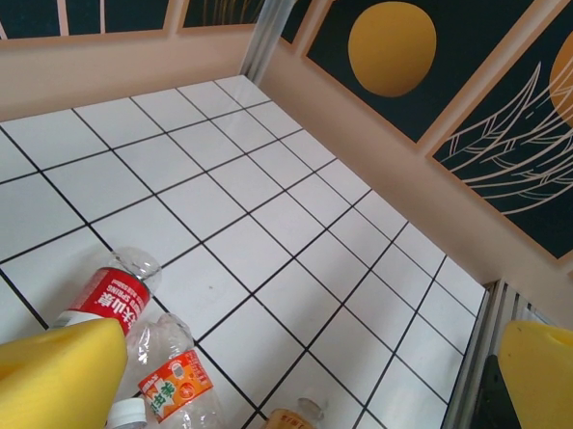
Input: Give me the side offset to the red-labelled bottle at 119,291, measured from the fingertips.
Output: 0.186 meters left
Input: how far forward along the tool axis is the red-labelled bottle at 119,291 relative to the finger tips
Output: about 0.222 meters
